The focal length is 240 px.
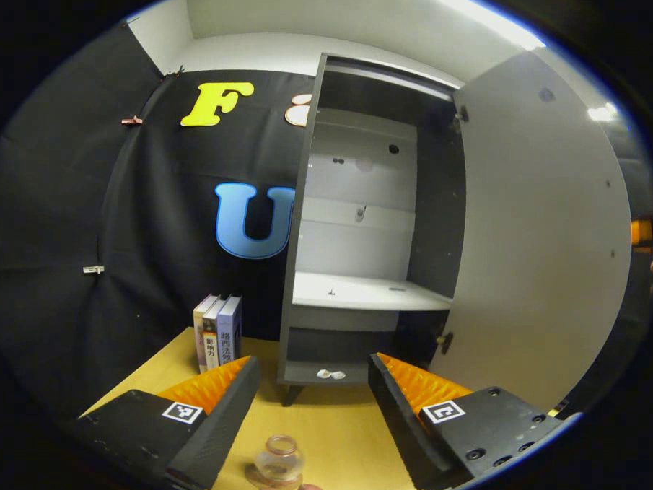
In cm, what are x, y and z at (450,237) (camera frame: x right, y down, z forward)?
(30.3, -2.4, 51.5)

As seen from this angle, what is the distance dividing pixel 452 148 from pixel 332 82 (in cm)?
36.7

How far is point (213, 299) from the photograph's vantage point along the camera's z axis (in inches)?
21.90

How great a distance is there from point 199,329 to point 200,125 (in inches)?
32.92

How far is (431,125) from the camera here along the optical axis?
603 mm

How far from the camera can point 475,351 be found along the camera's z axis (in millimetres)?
329

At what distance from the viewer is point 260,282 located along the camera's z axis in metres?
0.821

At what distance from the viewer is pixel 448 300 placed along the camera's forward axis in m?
0.467

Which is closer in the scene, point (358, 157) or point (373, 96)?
point (373, 96)

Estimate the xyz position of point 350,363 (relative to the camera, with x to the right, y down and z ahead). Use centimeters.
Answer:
(6.5, 35.2, 54.1)

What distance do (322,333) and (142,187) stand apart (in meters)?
0.900

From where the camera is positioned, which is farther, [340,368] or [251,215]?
[251,215]

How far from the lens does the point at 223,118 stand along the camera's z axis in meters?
0.741

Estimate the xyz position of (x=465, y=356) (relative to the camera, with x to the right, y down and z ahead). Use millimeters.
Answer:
(277, 248, 351)

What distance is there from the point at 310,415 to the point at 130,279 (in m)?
0.840

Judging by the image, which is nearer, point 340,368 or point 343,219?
point 340,368

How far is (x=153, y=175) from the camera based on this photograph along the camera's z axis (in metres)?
0.677

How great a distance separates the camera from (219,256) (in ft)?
2.582

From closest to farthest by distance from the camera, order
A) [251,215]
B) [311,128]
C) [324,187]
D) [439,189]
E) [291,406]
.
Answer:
1. [311,128]
2. [291,406]
3. [439,189]
4. [324,187]
5. [251,215]

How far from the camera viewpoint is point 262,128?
0.791 m

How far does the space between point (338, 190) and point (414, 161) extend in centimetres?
31.0

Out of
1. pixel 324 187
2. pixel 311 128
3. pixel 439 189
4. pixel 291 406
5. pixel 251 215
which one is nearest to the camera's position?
pixel 311 128

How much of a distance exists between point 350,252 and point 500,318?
1.598 feet
